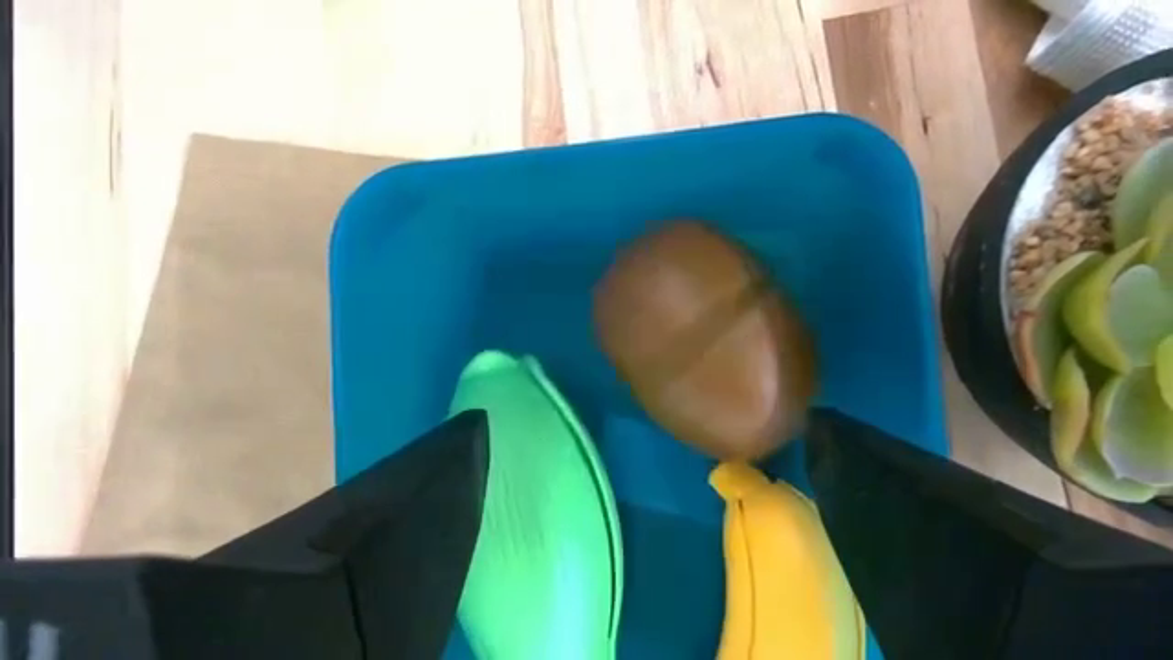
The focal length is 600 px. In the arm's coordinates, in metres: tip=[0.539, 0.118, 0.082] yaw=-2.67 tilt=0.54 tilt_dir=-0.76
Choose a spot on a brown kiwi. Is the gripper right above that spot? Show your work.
Brown kiwi: at (706, 352)
Going straight down, the gripper lands at: (674, 430)
Error right in the picture: about 0.009 m
Error up in the picture: about 0.019 m
Picture right, in the arm's axes = (cos(yaw), sin(yaw)) = (cos(-2.67), sin(-2.67)) = (-0.891, -0.454)
Picture up, in the arm's axes = (-sin(yaw), cos(yaw)) = (0.454, -0.891)
Move = error right * picture right + error up * picture up = 0.009 * (-0.891, -0.454) + 0.019 * (0.454, -0.891) = (0.001, -0.021) m
Goal = tip + move = (0.539, 0.118) + (0.001, -0.021) = (0.540, 0.097) m
Length of the move = sqrt(0.001^2 + (-0.021)^2) = 0.021 m
Lined up (within 0.02 m)? 0.021 >= 0.02, so no
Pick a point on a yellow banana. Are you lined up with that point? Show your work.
Yellow banana: at (789, 569)
Going straight down, the gripper lands at: (674, 430)
Error right in the picture: about 0.027 m
Error up in the picture: about -0.034 m
Picture right, in the arm's axes = (cos(yaw), sin(yaw)) = (cos(-2.67), sin(-2.67)) = (-0.891, -0.454)
Picture up, in the arm's axes = (-sin(yaw), cos(yaw)) = (0.454, -0.891)
Move = error right * picture right + error up * picture up = 0.027 * (-0.891, -0.454) + (-0.034) * (0.454, -0.891) = (-0.039, 0.018) m
Goal = tip + move = (0.539, 0.118) + (-0.039, 0.018) = (0.500, 0.136) m
Length of the move = sqrt((-0.039)^2 + 0.018^2) = 0.043 m
Lined up (within 0.02 m)? 0.043 >= 0.02, so no
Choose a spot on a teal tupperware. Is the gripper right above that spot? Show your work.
Teal tupperware: at (625, 239)
Going straight down, the gripper lands at: (674, 430)
Error right in the picture: about -0.013 m
Error up in the picture: about 0.054 m
Picture right, in the arm's axes = (cos(yaw), sin(yaw)) = (cos(-2.67), sin(-2.67)) = (-0.891, -0.454)
Picture up, in the arm's axes = (-sin(yaw), cos(yaw)) = (0.454, -0.891)
Move = error right * picture right + error up * picture up = -0.013 * (-0.891, -0.454) + 0.054 * (0.454, -0.891) = (0.036, -0.042) m
Goal = tip + move = (0.539, 0.118) + (0.036, -0.042) = (0.575, 0.076) m
Length of the move = sqrt(0.036^2 + (-0.042)^2) = 0.055 m
Lined up (within 0.02 m)? 0.055 >= 0.02, so no
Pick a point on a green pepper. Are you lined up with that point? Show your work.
Green pepper: at (541, 506)
Going straight down, the gripper lands at: (674, 430)
Error right in the picture: about -0.032 m
Error up in the picture: about -0.019 m
Picture right, in the arm's axes = (cos(yaw), sin(yaw)) = (cos(-2.67), sin(-2.67)) = (-0.891, -0.454)
Picture up, in the arm's axes = (-sin(yaw), cos(yaw)) = (0.454, -0.891)
Move = error right * picture right + error up * picture up = -0.032 * (-0.891, -0.454) + (-0.019) * (0.454, -0.891) = (0.020, 0.031) m
Goal = tip + move = (0.539, 0.118) + (0.020, 0.031) = (0.559, 0.149) m
Length of the move = sqrt(0.020^2 + 0.031^2) = 0.037 m
Lined up (within 0.02 m)? 0.037 >= 0.02, so no
